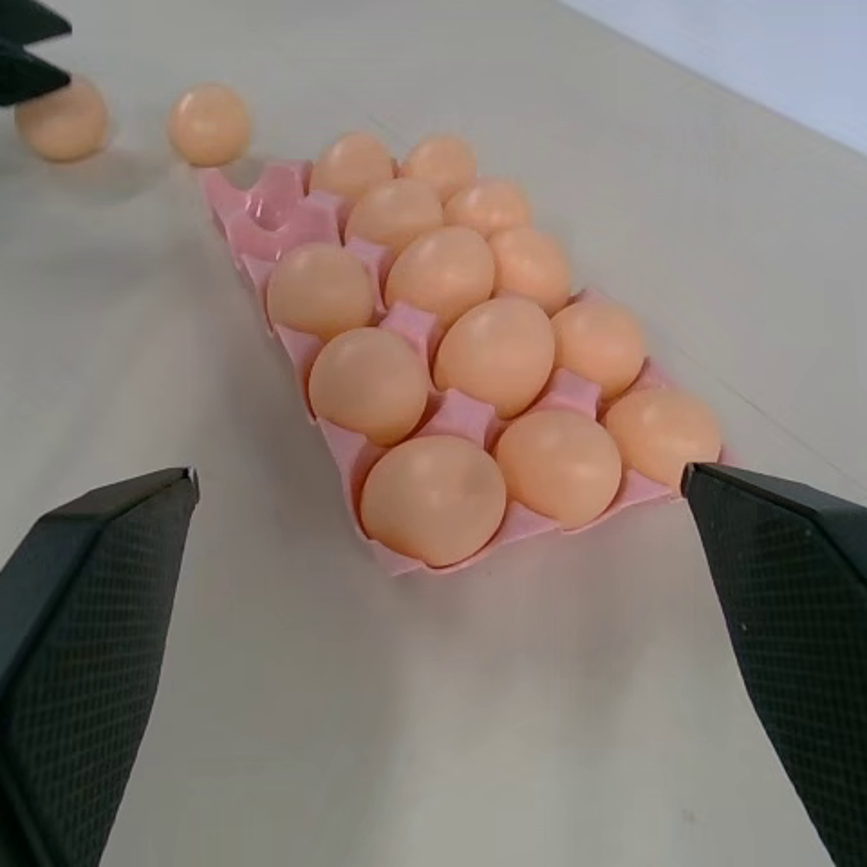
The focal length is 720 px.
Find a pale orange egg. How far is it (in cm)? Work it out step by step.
Position in the image: (432, 501)
Endpoints: (371, 472), (499, 523)
Span in the image = √((499 − 371)² + (523 − 472)²) = 138 px
Physical span ≈ 4.0 cm
Depth = focal length × physical span ÷ span in the image = 720 × 4.0 ÷ 138 = 20.9 cm
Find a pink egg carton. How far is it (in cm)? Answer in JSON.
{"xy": [264, 221], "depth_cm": 32.1}
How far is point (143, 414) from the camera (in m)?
0.27
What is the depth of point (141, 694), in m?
0.08
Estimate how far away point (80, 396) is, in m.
0.27
